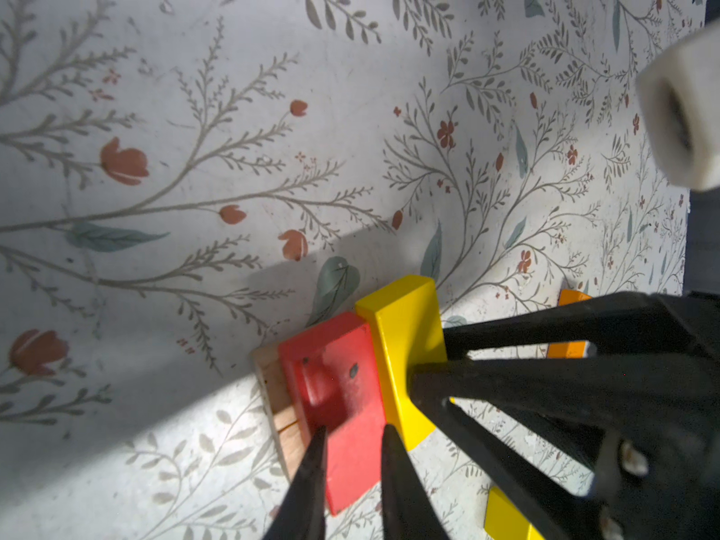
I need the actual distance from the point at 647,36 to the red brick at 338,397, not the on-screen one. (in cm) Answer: ~40.5 centimeters
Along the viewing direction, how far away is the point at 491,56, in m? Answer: Its depth is about 0.168 meters.
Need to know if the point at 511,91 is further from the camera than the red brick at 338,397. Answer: yes
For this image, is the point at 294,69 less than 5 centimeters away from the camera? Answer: no
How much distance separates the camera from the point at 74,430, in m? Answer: Roughly 0.086 meters.
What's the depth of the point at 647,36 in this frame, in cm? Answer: Around 28.3 centimeters.
